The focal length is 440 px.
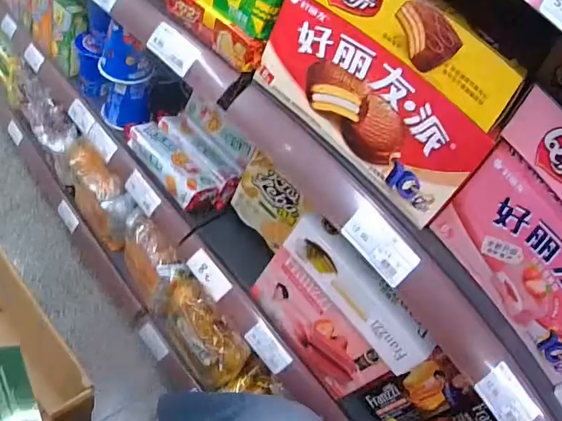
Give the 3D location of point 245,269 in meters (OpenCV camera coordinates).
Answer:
(-0.053, 0.089, 0.671)

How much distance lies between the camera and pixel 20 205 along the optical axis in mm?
1011

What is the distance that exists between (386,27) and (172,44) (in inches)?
10.92

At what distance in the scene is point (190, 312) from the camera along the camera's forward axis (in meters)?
0.694

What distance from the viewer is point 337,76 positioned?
0.412m

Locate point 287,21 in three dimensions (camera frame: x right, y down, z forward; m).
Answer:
(0.016, -0.188, 0.420)

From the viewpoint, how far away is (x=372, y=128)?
0.411 meters

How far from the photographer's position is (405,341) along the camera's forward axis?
0.469m

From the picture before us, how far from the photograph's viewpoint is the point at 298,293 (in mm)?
582

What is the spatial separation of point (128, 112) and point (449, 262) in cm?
59.5

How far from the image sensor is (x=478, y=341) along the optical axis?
39.2 cm

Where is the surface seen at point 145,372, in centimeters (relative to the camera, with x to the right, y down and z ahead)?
(-28.2, 36.5, 90.3)

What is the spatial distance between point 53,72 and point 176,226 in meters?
0.448

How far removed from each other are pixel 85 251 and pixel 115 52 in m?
0.539

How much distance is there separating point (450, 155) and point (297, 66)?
0.175 metres

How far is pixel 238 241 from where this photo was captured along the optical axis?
705 mm

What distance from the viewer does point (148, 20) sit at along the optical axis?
0.521 metres

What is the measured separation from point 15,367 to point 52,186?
88.4cm
